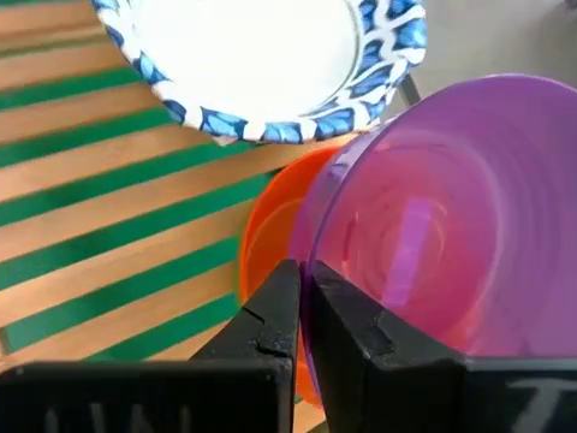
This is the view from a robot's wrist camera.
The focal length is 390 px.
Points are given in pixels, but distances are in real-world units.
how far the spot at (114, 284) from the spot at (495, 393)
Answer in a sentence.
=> Going straight from the spot at (114, 284) to the spot at (495, 393) covers 184 millimeters.
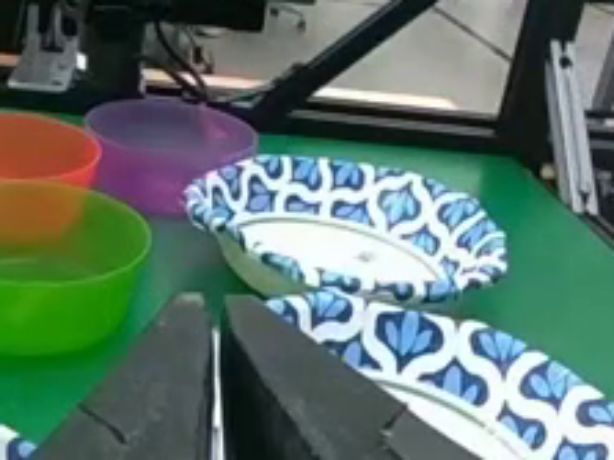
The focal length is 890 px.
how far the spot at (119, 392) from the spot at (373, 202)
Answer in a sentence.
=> Going straight from the spot at (119, 392) to the spot at (373, 202) covers 525 millimeters.
